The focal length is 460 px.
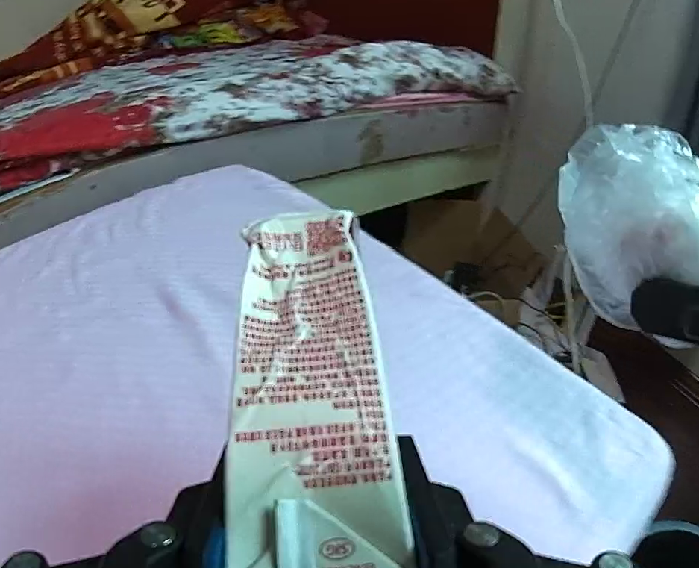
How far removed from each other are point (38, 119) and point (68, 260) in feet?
1.09

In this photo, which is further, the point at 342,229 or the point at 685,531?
the point at 685,531

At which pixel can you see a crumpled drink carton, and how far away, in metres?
(312, 392), 0.098 metres

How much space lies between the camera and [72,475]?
7.75 inches

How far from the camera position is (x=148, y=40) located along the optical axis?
3.724 feet

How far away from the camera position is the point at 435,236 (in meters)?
1.09

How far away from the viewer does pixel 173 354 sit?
0.907 feet

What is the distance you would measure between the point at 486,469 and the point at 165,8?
4.564 ft

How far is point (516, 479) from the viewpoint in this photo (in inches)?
8.33

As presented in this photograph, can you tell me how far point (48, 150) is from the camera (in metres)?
0.44

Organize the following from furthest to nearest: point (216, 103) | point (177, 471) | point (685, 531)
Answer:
point (216, 103), point (685, 531), point (177, 471)

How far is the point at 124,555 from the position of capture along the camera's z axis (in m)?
0.06

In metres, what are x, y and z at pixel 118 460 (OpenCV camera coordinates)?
(-0.123, 0.093, 0.208)

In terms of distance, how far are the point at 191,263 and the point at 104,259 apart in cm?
8.8

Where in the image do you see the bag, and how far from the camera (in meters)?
[656, 242], 0.119 meters

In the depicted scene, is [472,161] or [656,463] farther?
[472,161]

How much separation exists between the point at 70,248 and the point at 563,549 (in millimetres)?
461

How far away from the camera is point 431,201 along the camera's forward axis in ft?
3.48

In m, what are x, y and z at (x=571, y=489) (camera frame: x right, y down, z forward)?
(0.121, 0.105, 0.205)
